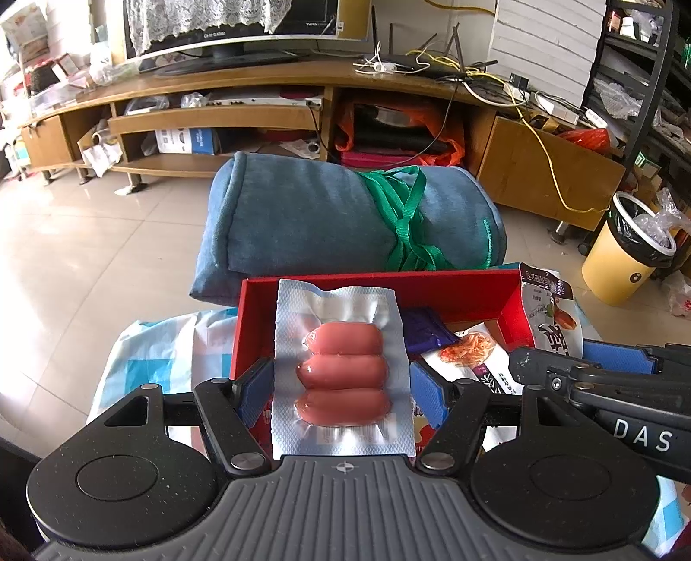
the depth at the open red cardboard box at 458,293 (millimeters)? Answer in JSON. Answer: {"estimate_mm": 305}
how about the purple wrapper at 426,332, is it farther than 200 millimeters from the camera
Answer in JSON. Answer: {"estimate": true}
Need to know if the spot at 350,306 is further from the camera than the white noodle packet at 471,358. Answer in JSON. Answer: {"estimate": false}
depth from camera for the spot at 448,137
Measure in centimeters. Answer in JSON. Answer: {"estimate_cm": 76.2}
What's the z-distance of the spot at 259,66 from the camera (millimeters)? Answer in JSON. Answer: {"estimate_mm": 709}
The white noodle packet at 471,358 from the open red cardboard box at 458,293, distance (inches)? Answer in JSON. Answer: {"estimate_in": 3.3}
